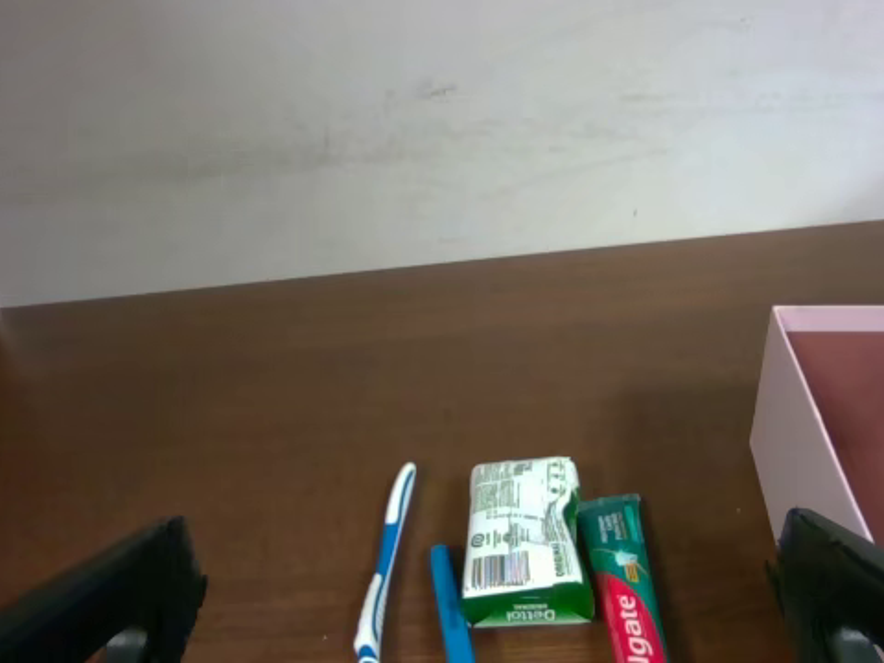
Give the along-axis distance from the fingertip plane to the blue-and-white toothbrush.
About 4.0 inches.
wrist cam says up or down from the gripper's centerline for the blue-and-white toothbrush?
Down.
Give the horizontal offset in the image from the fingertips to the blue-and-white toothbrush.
Left by 2.1 inches.
